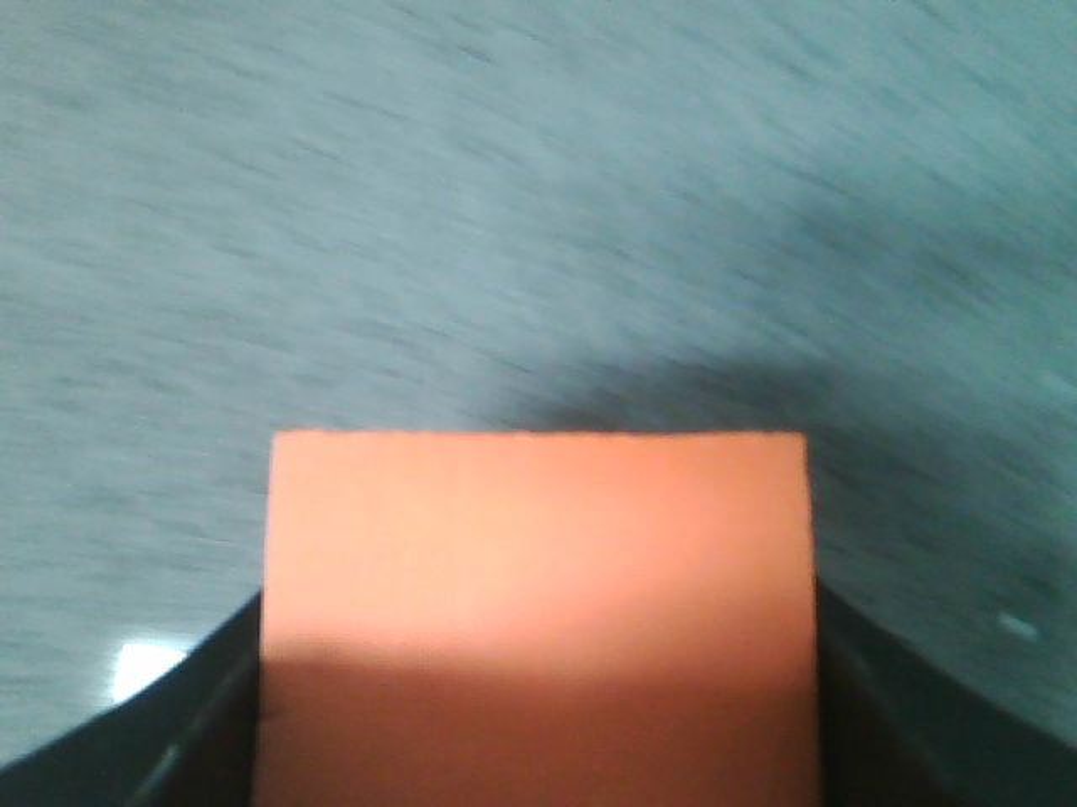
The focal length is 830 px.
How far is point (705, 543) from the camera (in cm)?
8.5
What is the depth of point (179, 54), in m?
0.21
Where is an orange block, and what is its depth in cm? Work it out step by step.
Position in the image: (514, 621)
Opposite edges: (263, 619), (813, 619)
Apparent size = 813 − 263 = 550 px
Actual size ≈ 5.6 cm
Distance from the camera = focal length × actual size / apparent size = 830 × 5.6 / 550 = 8.5 cm
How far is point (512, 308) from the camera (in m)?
0.20
